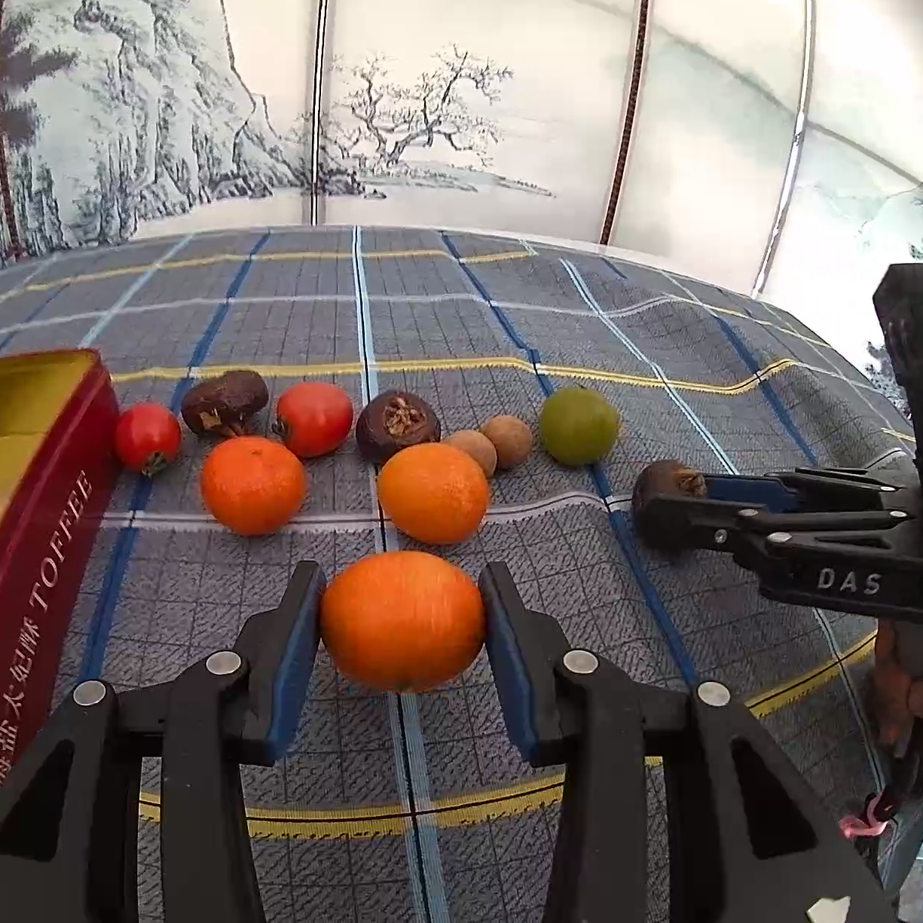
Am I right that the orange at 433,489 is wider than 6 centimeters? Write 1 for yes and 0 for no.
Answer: 0
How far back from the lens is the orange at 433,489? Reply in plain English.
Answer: From the lens, the orange at 433,489 is about 15.5 centimeters away.
